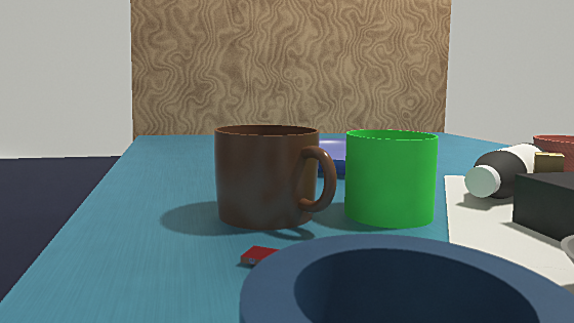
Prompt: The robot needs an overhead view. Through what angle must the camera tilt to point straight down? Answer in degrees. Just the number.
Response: 80

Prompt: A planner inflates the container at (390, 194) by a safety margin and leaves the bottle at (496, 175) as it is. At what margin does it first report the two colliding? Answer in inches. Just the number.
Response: 1.9

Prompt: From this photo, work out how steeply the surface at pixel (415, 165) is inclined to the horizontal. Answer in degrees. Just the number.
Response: 90

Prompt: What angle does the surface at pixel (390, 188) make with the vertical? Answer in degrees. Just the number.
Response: 0

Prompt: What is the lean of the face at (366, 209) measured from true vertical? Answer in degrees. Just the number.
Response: 1

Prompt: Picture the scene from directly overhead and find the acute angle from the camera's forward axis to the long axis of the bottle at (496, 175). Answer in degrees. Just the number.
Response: 45

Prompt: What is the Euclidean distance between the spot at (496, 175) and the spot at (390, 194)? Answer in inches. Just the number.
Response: 5.1

